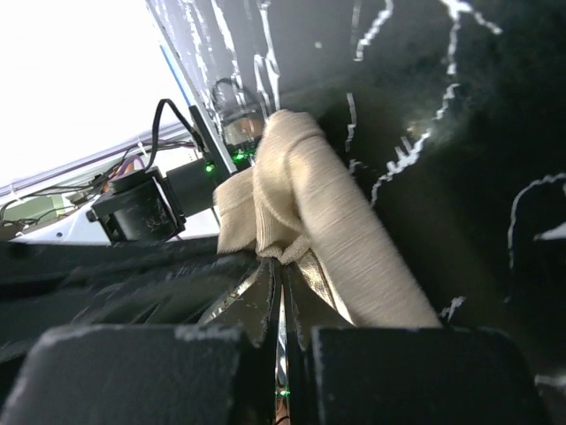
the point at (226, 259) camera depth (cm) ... 13
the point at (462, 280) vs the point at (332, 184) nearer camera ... point at (462, 280)
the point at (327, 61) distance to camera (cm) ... 10
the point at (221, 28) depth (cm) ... 18
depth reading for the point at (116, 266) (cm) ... 13
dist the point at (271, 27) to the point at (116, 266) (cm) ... 10
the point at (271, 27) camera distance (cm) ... 12
